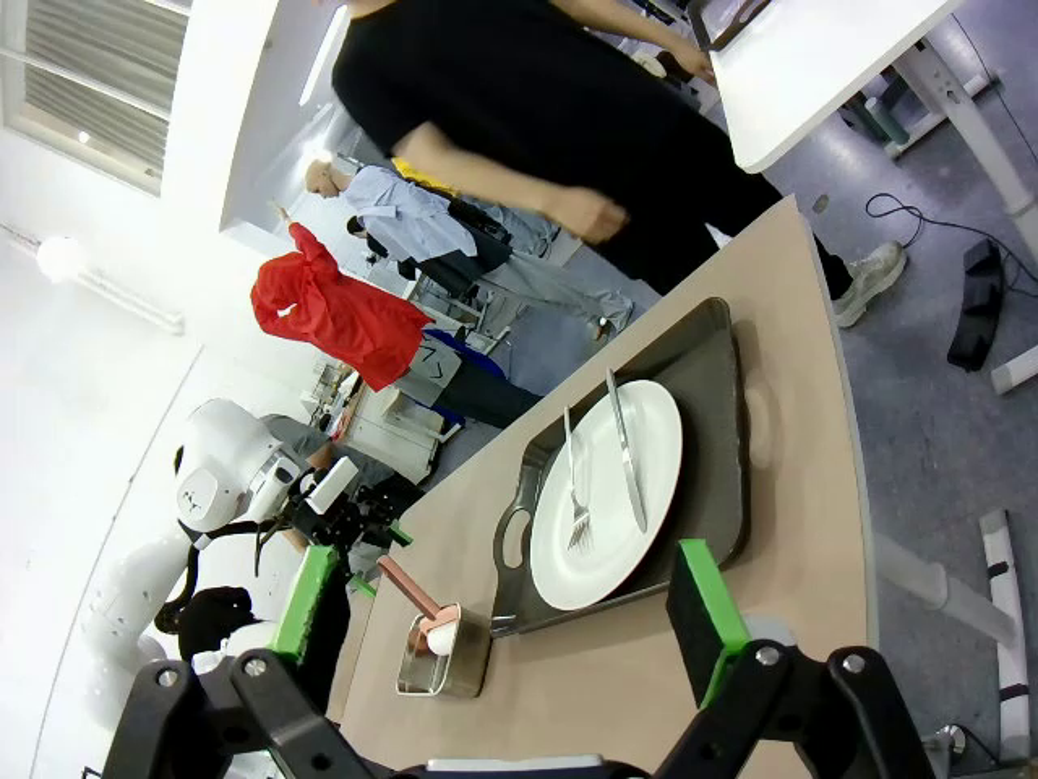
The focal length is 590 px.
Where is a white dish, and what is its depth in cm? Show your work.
Pixel: (574, 576)
Edges: (551, 605), (661, 386)
Span in the image = √((661 - 551)² + (605 - 386)²) = 245 px
Real span ≈ 25.4 cm
Depth = focal length × real span / span in the image = 590 × 25.4 / 245 = 61.2 cm
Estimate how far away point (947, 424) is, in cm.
109.1
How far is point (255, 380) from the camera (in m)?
5.127
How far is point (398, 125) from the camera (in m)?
0.951
